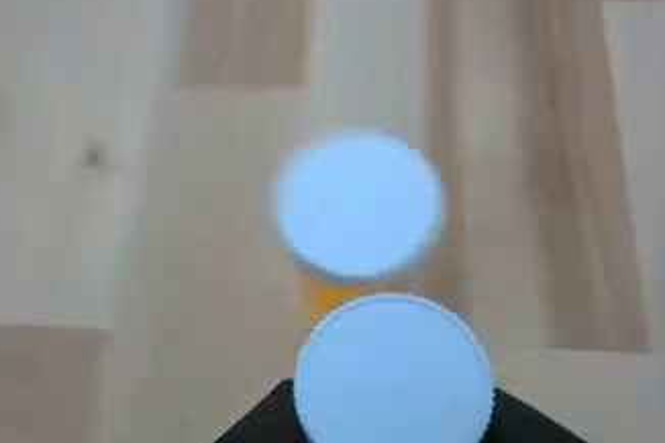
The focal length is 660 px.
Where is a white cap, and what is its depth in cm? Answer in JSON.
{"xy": [394, 386], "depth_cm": 8.7}
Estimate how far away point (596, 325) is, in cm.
16.0
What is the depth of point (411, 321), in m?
0.090
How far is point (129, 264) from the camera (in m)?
0.168
